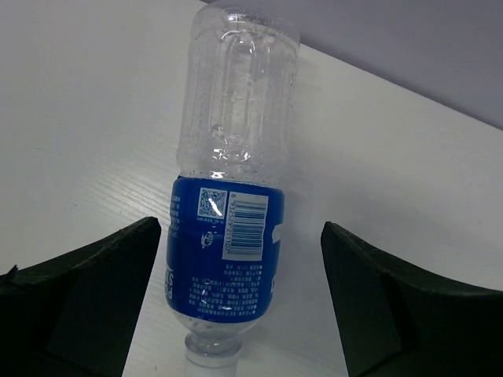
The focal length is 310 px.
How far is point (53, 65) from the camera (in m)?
0.206
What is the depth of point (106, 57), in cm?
20.7
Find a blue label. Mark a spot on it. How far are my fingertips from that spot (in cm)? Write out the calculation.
Where the fingertips would meet: pixel (238, 226), depth ≈ 14.9 cm
Blue label: pixel (224, 236), depth ≈ 14.4 cm
Forward = object depth - fingertip depth = 14.4 - 14.9 = -0.5 cm
Right of the fingertips ≈ -0.7 cm
Down from the fingertips ≈ 0.4 cm
Total distance = √(forward² + right² + down²) = √((-0.5)² + (-0.7)² + 0.4²) = 0.9 cm
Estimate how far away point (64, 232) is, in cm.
20.1
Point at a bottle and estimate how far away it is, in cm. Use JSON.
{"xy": [228, 198], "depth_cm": 14.5}
